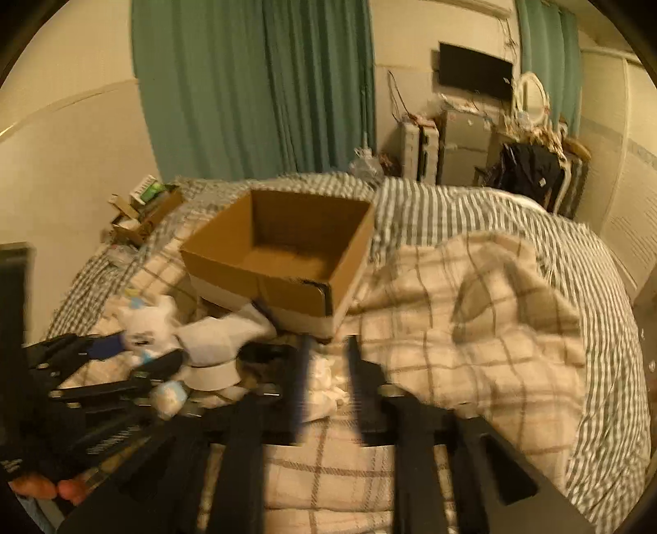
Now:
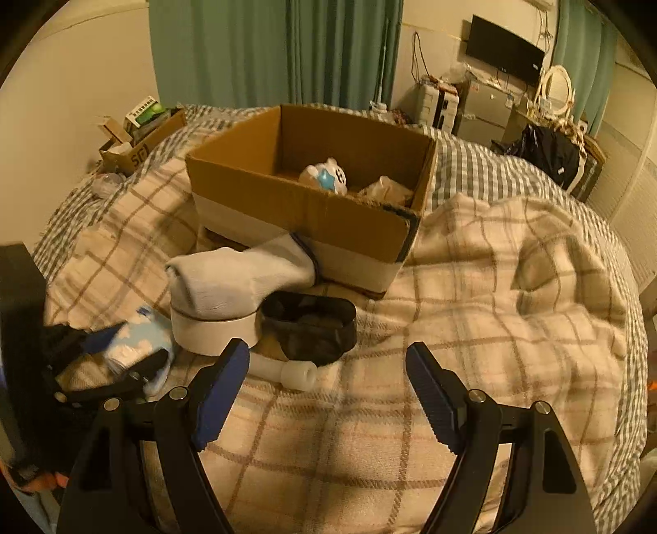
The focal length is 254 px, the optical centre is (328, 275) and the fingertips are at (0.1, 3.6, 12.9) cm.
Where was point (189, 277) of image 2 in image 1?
[187, 342]
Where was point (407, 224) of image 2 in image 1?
[321, 291]
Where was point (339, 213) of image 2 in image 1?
[278, 288]
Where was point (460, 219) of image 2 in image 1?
[401, 269]
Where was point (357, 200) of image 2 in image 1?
[286, 278]
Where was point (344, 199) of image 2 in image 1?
[279, 279]
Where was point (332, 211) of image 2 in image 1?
[273, 286]
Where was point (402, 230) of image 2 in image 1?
[320, 295]
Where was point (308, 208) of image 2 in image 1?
[260, 286]
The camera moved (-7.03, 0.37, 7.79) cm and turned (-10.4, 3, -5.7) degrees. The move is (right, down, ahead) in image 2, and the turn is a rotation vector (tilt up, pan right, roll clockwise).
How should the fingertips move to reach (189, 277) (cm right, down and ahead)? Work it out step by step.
Match in image 1: (187, 342)
Lens distortion: too large to triangulate
Depth by eye ≈ 15.1 cm
Right of the camera ≈ -9.2 cm
Down from the camera ≈ 0.2 cm
Offset = (right, down, depth) − fingertips = (-9.2, 0.2, 15.1) − (0.1, 3.6, 12.9) = (-9.3, -3.4, 2.2) cm
Between the fingers? no
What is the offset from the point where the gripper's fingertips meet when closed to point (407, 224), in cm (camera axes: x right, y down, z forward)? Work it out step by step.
Match in image 1: (321, 291)
Lens distortion: small
With the camera's turn undone = (321, 291) rotated by (10.4, -3, 5.7) degrees = (308, 243)
Shift in x = 308 − 407 = -99 px
Pixels from centre = 308 − 328 = -20 px
Depth = (focal length × move right − pixels from centre × move ahead) ÷ shift = (254 × (-7.03) − (-20) × 7.79) ÷ (-99) = (-1785.62 − (-155.8)) ÷ (-99) = -1629.82 ÷ (-99) = 16.5 cm
Right of the camera ≈ 5.4 cm
Down from the camera ≈ -3.5 cm
Offset = (right, down, depth) − fingertips = (5.4, -3.5, 16.5) − (0.1, 3.6, 12.9) = (5.3, -7.1, 3.6) cm
Between the fingers? no
